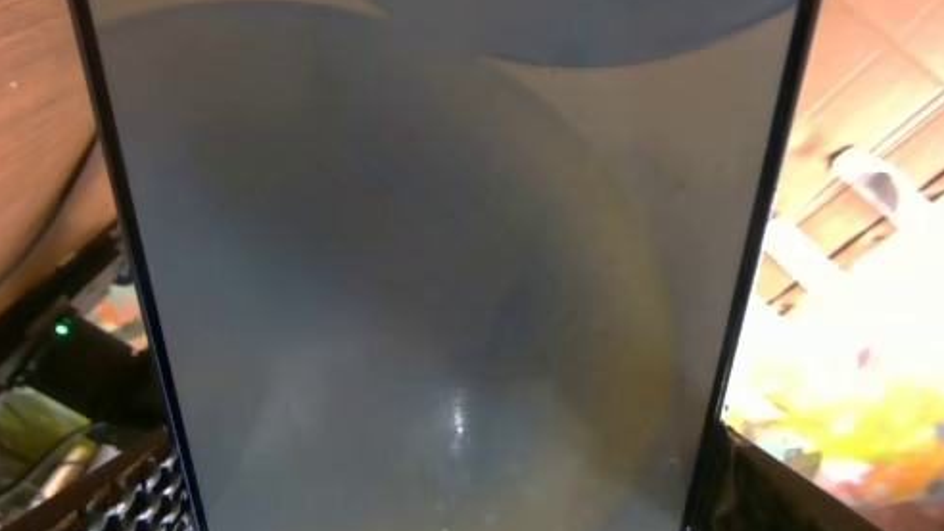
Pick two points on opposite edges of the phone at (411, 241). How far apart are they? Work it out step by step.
Real size ≈ 7.2 cm
Edges: (129, 241), (758, 241)
Size in the image = 758 − 129 = 629 px
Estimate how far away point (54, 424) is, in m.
0.458
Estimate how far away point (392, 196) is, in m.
0.068
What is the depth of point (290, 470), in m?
0.086
